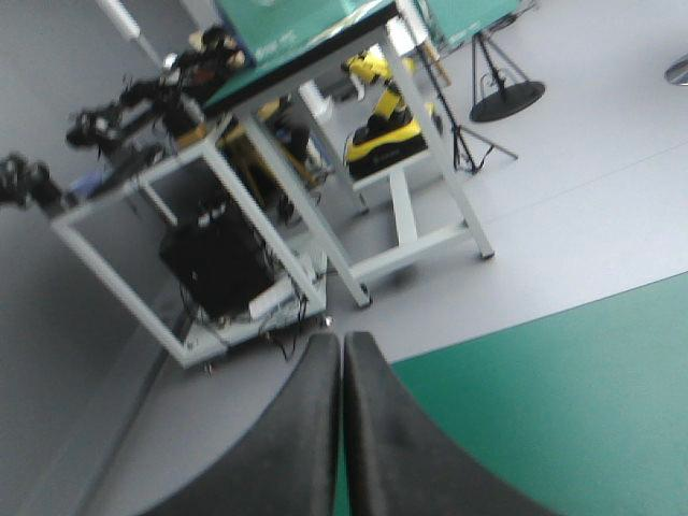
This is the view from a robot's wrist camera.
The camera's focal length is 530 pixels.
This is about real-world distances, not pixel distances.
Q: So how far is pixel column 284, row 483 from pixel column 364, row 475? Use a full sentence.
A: The distance from pixel column 284, row 483 to pixel column 364, row 475 is 0.01 metres.
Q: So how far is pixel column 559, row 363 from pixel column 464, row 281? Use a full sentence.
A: The distance from pixel column 559, row 363 to pixel column 464, row 281 is 1.65 metres.
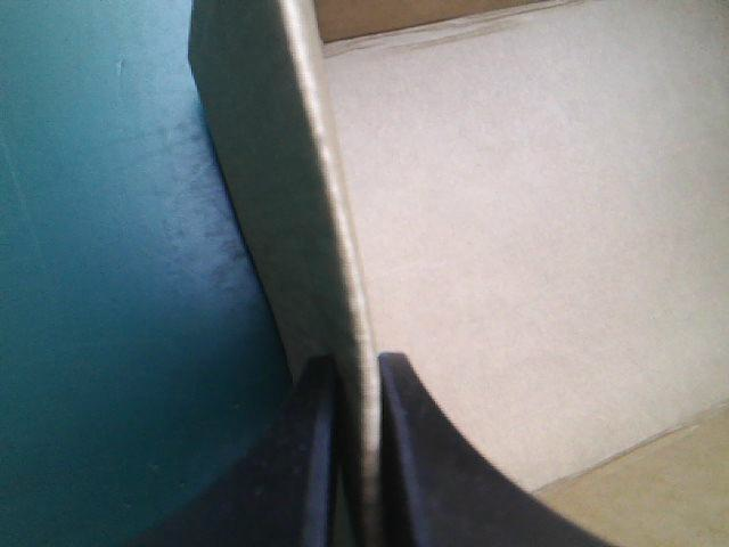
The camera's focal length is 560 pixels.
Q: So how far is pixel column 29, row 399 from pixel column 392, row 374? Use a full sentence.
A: The distance from pixel column 29, row 399 to pixel column 392, row 374 is 0.13 metres.
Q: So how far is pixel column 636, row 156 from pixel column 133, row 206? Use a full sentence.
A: The distance from pixel column 636, row 156 to pixel column 133, row 206 is 0.19 metres.
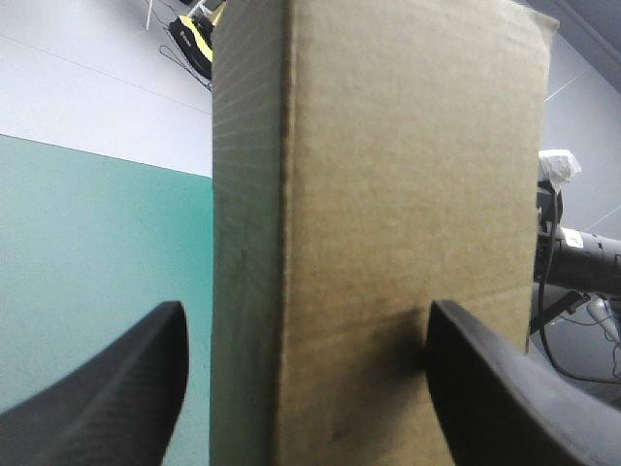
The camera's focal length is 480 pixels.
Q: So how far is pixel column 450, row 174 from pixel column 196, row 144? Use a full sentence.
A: The distance from pixel column 450, row 174 to pixel column 196, row 144 is 3.04 metres.
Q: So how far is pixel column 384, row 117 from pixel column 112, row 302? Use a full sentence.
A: The distance from pixel column 384, row 117 to pixel column 112, row 302 is 0.55 metres.
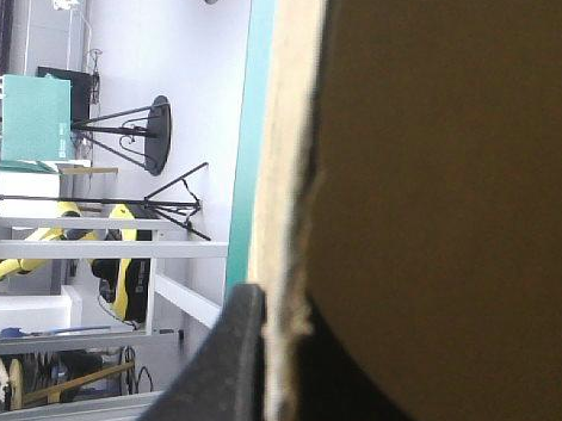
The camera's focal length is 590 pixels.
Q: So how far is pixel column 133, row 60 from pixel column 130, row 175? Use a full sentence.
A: The distance from pixel column 133, row 60 to pixel column 130, row 175 is 0.84 metres.
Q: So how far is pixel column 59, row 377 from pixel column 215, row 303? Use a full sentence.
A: The distance from pixel column 59, row 377 to pixel column 215, row 303 is 1.86 metres.
